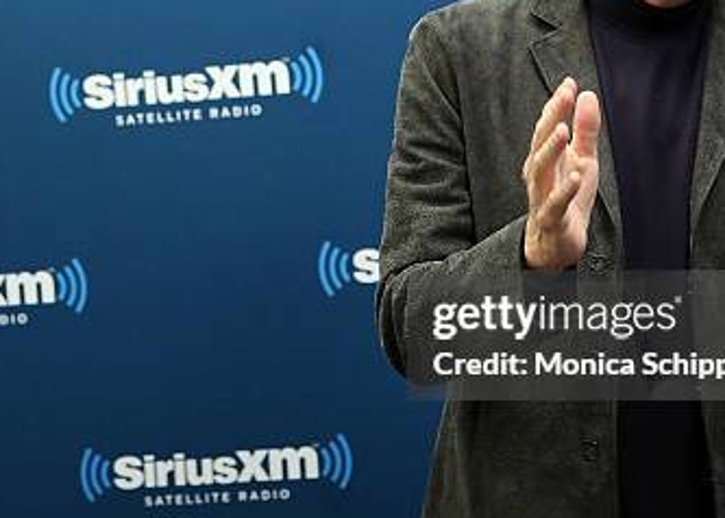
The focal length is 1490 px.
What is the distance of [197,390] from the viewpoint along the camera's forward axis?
3.66 m

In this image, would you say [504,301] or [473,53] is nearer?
[504,301]

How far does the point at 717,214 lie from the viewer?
68.8 inches

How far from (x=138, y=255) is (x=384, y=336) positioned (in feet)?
6.41

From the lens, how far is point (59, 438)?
3.69m

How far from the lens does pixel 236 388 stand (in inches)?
144

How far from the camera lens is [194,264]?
11.9 feet

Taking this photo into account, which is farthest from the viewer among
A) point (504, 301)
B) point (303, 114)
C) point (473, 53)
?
point (303, 114)

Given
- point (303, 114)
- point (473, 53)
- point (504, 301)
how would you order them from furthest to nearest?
point (303, 114), point (473, 53), point (504, 301)

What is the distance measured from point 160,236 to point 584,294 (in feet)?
7.13

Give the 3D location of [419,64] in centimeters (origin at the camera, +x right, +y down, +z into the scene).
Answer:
(7, -24, 186)

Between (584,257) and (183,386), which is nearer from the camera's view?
(584,257)

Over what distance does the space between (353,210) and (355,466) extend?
0.63 metres

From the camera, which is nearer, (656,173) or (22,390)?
(656,173)

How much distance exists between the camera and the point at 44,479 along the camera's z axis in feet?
12.2

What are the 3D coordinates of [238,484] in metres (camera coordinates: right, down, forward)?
(-0.31, 0.55, 3.68)

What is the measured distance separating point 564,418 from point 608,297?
0.65 feet

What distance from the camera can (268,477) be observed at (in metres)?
3.67

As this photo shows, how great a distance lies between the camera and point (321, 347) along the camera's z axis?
3632 millimetres

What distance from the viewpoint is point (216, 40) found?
11.7 ft

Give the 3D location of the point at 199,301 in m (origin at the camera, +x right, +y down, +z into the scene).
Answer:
(-0.40, 0.10, 3.62)

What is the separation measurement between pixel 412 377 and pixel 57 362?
215 cm

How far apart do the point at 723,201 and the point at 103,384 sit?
7.32ft
